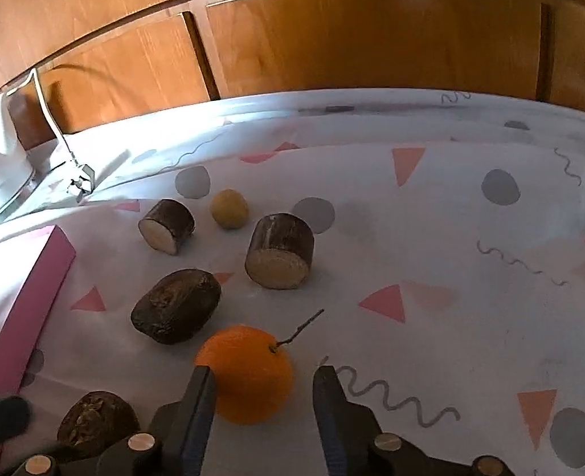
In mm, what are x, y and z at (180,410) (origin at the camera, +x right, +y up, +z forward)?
(-30, -47, 84)

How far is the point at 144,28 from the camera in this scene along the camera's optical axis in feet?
1.095

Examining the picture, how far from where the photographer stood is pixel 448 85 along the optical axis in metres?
0.332

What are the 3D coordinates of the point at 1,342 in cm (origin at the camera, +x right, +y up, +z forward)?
(-17.2, -5.7, 14.7)

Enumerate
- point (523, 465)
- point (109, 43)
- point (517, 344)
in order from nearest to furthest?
point (523, 465) < point (517, 344) < point (109, 43)

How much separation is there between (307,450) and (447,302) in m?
0.103

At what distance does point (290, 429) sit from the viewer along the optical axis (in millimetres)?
132

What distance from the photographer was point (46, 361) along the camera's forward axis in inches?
6.54

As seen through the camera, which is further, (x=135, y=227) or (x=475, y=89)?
(x=475, y=89)

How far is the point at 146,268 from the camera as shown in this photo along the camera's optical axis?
22.0 centimetres

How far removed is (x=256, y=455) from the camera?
12.4cm

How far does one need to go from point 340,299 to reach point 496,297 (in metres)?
0.087

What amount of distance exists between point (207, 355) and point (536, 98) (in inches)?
16.66

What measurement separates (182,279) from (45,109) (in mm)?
280

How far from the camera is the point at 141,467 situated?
0.060 m

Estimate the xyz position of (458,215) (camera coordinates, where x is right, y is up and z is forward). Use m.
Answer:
(0.109, 0.017, 0.213)

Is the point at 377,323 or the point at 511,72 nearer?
the point at 377,323

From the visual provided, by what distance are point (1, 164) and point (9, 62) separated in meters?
0.184

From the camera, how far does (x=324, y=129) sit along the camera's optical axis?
0.321 metres

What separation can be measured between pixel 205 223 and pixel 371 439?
201 mm

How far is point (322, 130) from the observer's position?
320mm

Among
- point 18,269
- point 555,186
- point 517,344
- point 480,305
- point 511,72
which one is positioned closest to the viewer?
point 517,344

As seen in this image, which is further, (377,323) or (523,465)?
(377,323)
